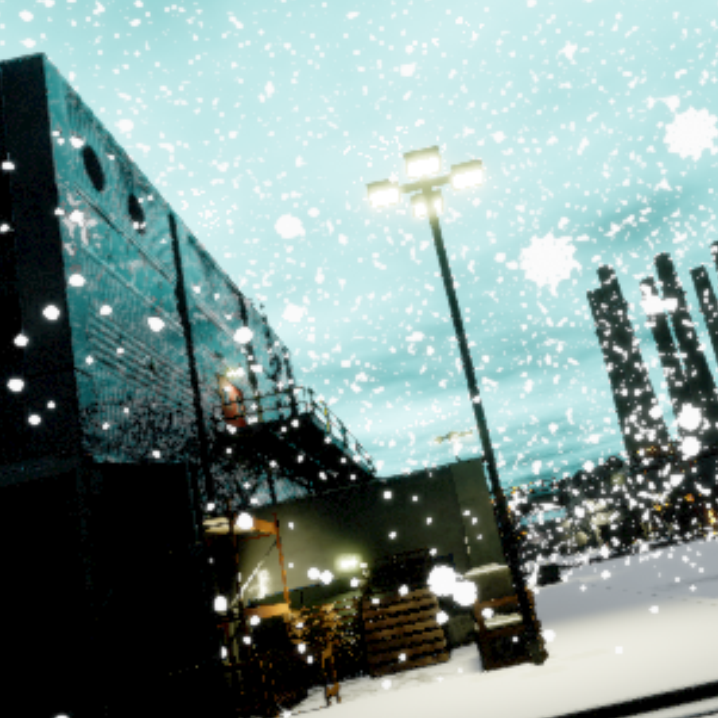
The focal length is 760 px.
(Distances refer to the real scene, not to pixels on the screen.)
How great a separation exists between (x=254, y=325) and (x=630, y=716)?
92.6ft

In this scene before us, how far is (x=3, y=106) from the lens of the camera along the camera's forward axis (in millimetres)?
17968

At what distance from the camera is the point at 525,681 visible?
12000 mm

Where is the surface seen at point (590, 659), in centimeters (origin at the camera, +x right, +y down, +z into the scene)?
(398, 518, 1261)

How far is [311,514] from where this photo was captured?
22741 millimetres

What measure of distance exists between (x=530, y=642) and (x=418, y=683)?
3427 mm

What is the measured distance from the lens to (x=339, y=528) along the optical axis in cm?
2250

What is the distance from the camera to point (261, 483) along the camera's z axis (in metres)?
30.0

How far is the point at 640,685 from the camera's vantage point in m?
9.55

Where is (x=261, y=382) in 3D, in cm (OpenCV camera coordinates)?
(-403, 113, 3303)

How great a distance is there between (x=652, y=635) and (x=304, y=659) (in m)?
10.1

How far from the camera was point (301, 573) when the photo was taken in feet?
73.2

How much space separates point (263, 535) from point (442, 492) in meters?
5.33

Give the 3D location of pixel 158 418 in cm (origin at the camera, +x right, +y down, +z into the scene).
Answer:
(-519, 165, 2068)

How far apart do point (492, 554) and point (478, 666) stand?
554cm

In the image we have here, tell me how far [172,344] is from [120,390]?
4.75 metres

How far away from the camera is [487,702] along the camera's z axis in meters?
10.9

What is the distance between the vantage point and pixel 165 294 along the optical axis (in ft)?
79.1
